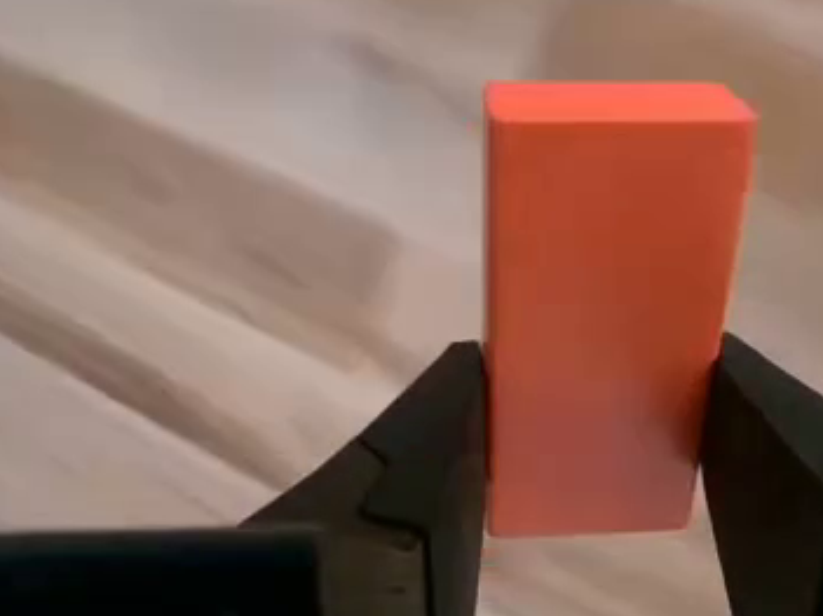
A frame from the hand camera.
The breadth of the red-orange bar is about 2.8cm.
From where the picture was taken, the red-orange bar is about 8.2cm away.
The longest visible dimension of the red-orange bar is 5.8cm.
